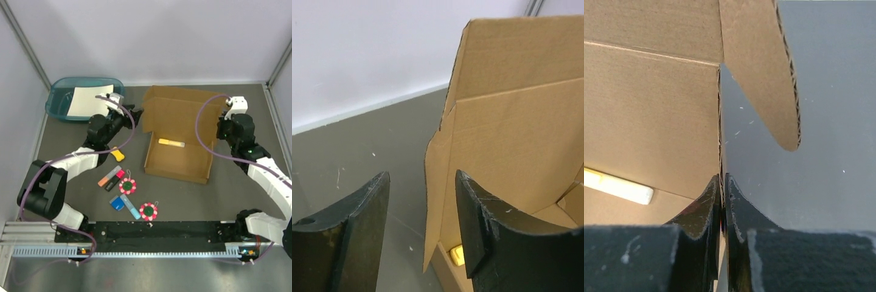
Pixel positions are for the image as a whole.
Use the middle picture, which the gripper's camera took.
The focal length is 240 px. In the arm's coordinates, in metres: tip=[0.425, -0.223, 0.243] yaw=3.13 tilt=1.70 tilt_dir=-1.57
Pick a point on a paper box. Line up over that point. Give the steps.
Paper box: pixel (514, 140)
Where the gripper would land: (400, 289)
Error right in the picture ≈ 0.100 m
Error up in the picture ≈ 0.087 m
Picture right, in the arm's axes = (cos(yaw), sin(yaw)) = (cos(3.13), sin(3.13)) = (-1.000, 0.012)
Picture up, in the arm's axes = (-sin(yaw), cos(yaw)) = (-0.012, -1.000)
Move = error right * picture right + error up * picture up = 0.100 * (-1.000, 0.012) + 0.087 * (-0.012, -1.000) = (-0.101, -0.086) m
Target = tip + move = (0.425, -0.223) + (-0.101, -0.086) = (0.324, -0.309) m
Distance to move = sqrt((-0.101)^2 + (-0.086)^2) = 0.133 m
Already lined up (within 0.02 m)? 0.133 >= 0.02, so no
